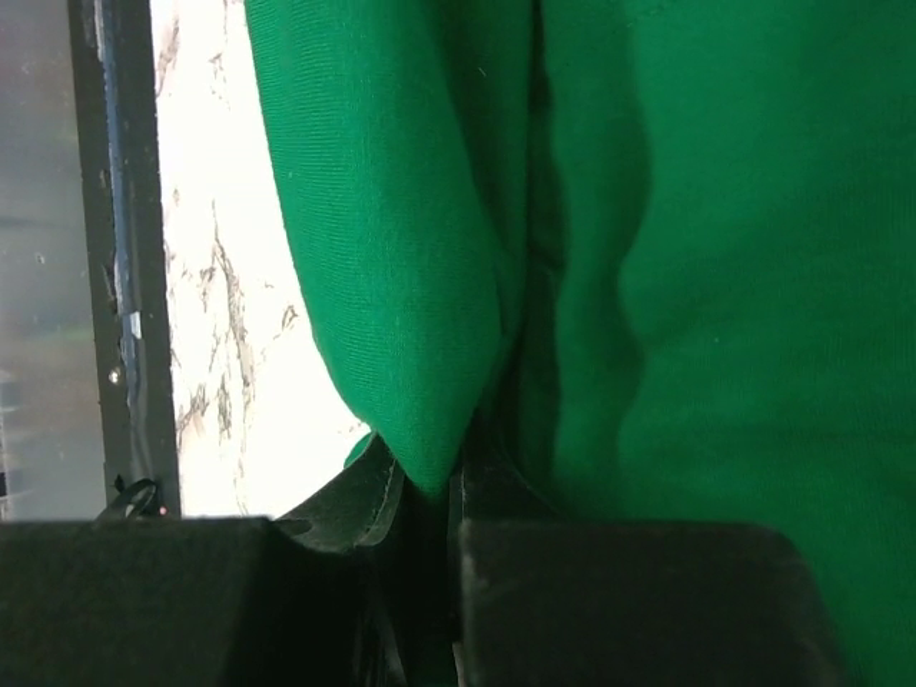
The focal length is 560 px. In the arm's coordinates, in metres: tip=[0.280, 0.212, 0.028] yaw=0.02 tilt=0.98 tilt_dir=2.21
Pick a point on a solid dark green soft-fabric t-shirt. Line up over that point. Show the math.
Solid dark green soft-fabric t-shirt: pixel (611, 228)
Where the gripper would land: (461, 414)
Offset right in the image ~ 0.044 m
Offset up in the image ~ 0.048 m
Image right, in the arm's axes = (cos(yaw), sin(yaw)) = (cos(0.02), sin(0.02)) = (1.000, 0.020)
Image up, in the arm's axes = (-sin(yaw), cos(yaw)) = (-0.020, 1.000)
Move = offset right * image right + offset up * image up = 0.044 * (1.000, 0.020) + 0.048 * (-0.020, 1.000) = (0.043, 0.049) m
New position = tip + move = (0.280, 0.212) + (0.043, 0.049) = (0.323, 0.261) m
Length of the move = sqrt(0.043**2 + 0.049**2) = 0.065 m
Lined up before moving (within 0.02 m)? 0.065 >= 0.02, so no
